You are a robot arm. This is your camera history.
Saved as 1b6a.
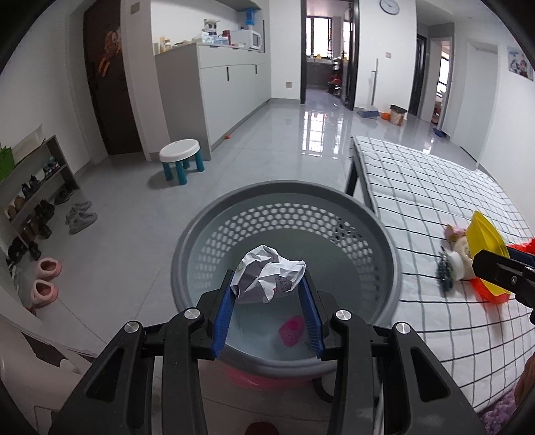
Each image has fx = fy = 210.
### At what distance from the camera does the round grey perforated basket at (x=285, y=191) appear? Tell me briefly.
12.3 inches.

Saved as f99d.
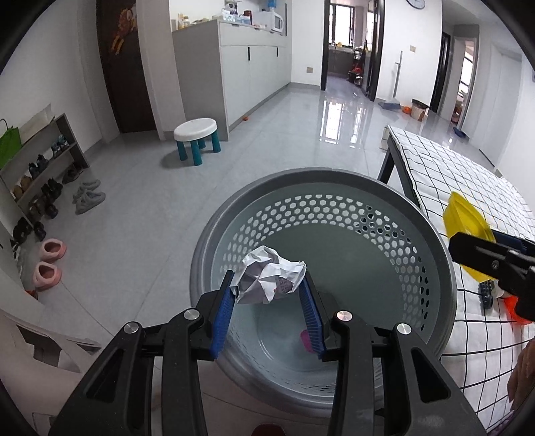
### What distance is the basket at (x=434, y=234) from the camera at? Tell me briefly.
6.8 inches from the camera.

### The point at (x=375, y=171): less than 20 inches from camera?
no

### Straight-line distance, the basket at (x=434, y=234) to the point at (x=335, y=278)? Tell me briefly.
Looks like 7.0 inches.

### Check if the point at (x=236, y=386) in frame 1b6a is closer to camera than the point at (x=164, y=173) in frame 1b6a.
yes

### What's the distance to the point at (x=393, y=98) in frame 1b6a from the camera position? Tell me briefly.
Depth: 86.6 inches.

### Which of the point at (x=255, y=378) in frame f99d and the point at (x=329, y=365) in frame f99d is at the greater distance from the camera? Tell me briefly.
The point at (x=329, y=365) in frame f99d sits farther back.

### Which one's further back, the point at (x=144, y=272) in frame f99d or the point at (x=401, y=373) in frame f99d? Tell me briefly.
The point at (x=144, y=272) in frame f99d sits farther back.

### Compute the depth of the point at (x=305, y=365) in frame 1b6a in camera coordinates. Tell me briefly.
About 5.1 inches from the camera.

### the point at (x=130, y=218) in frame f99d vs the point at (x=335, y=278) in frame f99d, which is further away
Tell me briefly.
I think the point at (x=130, y=218) in frame f99d.

